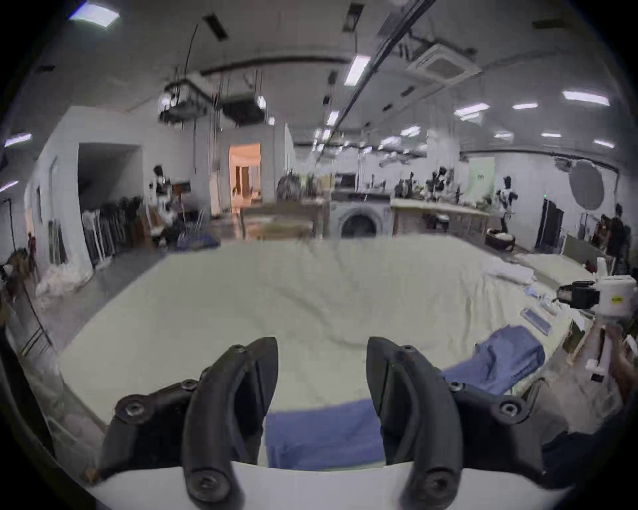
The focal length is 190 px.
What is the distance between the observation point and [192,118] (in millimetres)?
3995

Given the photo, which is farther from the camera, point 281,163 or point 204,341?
point 281,163

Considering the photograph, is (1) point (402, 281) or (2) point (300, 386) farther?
(1) point (402, 281)

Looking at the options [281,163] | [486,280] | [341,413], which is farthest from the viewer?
[281,163]

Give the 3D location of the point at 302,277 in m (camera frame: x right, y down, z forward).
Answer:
(-0.067, 0.083, 0.732)

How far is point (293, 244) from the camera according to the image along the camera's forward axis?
1.117m

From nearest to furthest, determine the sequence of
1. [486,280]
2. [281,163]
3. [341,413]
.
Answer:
[341,413], [486,280], [281,163]

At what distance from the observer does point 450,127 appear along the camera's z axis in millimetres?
4861

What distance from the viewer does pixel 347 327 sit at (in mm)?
478

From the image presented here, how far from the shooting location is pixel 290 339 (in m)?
0.433

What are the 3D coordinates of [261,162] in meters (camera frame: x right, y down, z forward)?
(-1.982, -3.167, 5.785)

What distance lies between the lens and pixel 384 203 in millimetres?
1694

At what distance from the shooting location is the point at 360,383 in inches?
12.67

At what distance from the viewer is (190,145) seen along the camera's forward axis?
4518 mm

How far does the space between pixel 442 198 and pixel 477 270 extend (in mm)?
4209

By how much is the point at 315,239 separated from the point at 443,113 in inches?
304.64

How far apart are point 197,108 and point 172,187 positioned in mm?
2467

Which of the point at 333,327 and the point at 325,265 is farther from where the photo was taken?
the point at 325,265

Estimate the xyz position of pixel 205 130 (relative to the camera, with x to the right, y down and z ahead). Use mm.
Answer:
(-3657, -3995, 4486)

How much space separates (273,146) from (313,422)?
6855 millimetres

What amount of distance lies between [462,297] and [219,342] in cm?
80.2

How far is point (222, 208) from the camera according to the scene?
20.080ft

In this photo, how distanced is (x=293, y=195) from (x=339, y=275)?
1303 mm
